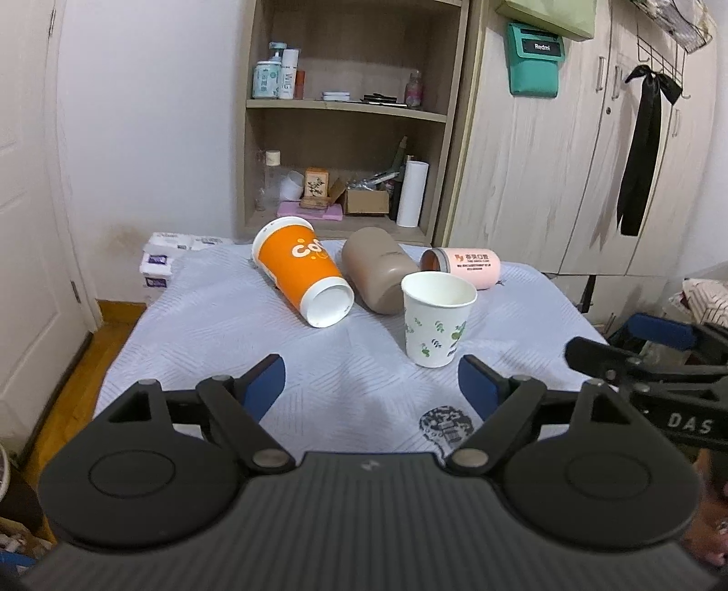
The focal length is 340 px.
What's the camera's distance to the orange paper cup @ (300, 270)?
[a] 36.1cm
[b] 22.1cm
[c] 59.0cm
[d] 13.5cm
a
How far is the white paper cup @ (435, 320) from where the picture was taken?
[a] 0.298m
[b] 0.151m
a
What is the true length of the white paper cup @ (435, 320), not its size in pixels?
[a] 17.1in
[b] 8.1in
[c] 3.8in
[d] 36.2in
c
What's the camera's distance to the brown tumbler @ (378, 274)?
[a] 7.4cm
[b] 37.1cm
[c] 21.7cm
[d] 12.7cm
b
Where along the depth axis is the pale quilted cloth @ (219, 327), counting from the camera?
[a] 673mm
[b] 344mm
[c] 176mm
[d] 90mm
b
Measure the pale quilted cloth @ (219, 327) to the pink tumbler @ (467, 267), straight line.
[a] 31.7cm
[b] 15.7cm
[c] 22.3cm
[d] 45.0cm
a
